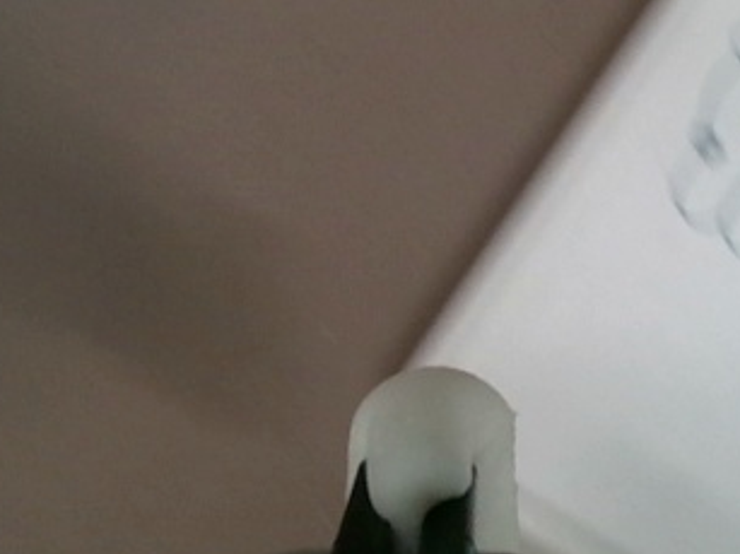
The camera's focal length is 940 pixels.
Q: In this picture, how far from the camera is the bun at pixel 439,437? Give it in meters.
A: 0.15
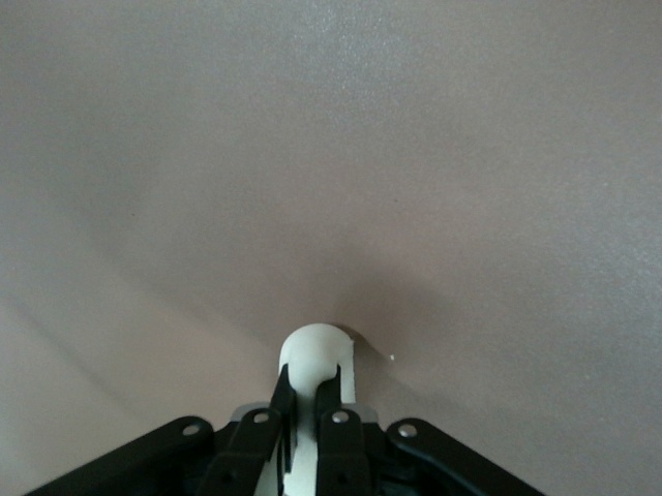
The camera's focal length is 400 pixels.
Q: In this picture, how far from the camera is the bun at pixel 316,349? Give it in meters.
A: 0.15
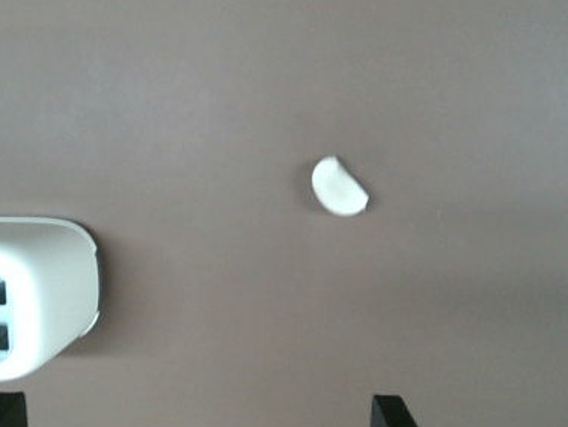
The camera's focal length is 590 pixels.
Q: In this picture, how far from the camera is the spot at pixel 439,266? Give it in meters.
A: 0.64
